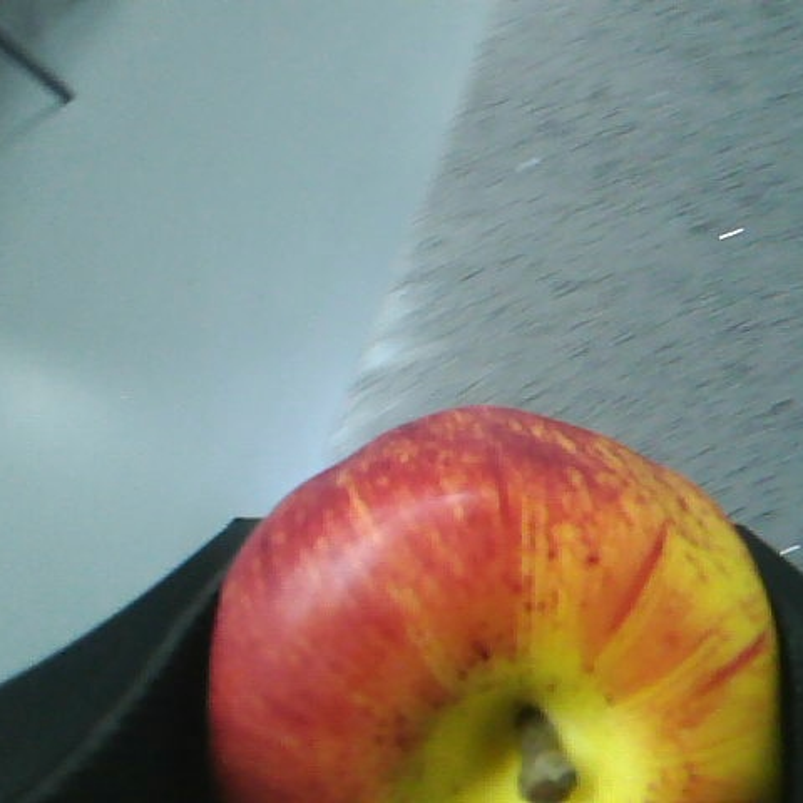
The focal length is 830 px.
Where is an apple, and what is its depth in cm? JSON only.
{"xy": [497, 609], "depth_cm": 7.9}
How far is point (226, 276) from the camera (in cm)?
129.5
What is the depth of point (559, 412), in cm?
28.9
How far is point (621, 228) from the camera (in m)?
0.306
